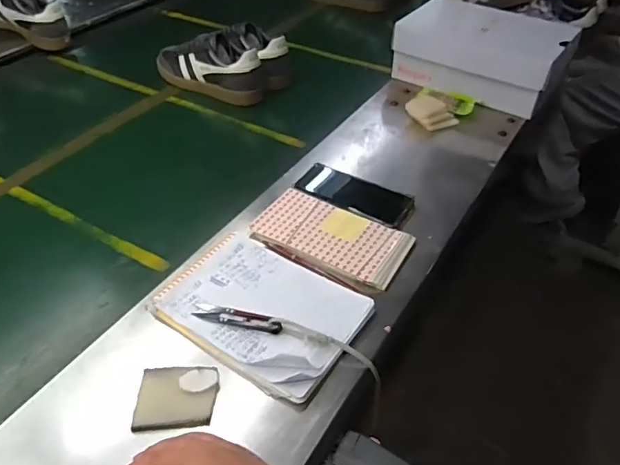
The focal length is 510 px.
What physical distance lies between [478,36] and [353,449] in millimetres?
840

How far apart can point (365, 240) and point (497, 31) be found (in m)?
0.570

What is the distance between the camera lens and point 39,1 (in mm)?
1125

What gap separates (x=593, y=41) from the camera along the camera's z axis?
4.316 ft

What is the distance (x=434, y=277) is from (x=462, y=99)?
529mm

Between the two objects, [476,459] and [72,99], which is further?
[72,99]

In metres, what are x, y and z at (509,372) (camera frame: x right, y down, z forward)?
(0.476, 0.335, 1.217)

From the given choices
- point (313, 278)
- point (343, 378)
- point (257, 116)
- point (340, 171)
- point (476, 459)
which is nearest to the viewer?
point (343, 378)

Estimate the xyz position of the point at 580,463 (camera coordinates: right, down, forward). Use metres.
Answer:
(0.574, 0.490, 1.082)

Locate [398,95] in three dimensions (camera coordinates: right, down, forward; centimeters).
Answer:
(16.6, -25.6, 95.8)

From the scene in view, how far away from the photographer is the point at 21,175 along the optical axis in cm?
82.3

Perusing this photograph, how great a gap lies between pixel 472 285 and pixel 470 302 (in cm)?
4.9

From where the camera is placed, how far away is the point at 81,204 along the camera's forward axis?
2.916 ft

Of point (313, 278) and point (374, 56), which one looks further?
point (374, 56)

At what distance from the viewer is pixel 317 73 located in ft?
3.623

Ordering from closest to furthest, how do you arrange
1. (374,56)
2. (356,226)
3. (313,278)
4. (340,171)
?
(313,278)
(356,226)
(340,171)
(374,56)

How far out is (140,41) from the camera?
1.415m

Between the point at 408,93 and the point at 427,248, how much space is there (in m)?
0.429

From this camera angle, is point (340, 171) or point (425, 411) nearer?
point (340, 171)

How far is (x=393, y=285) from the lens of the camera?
605 mm

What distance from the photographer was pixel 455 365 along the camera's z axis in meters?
1.235

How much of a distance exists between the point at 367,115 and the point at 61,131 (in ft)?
2.609

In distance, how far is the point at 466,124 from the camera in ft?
2.931
